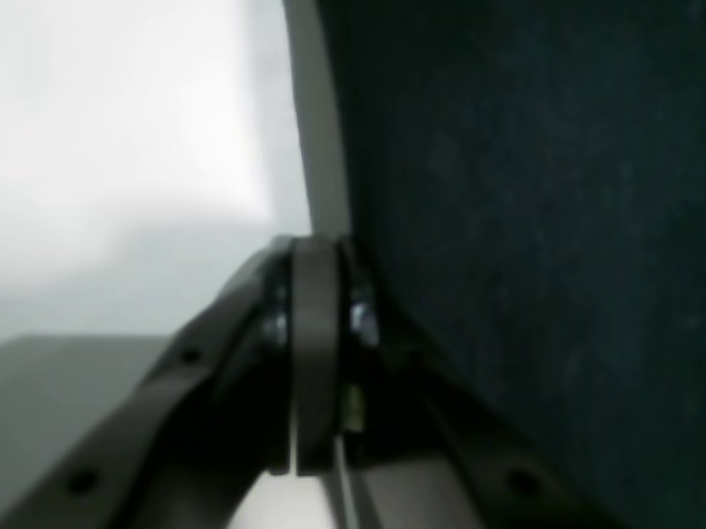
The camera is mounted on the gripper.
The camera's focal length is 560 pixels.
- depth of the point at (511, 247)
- 11.9 cm.
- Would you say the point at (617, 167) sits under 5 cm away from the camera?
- Nope.
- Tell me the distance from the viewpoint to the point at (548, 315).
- 12.2 cm.
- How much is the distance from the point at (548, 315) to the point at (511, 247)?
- 1.7 cm.
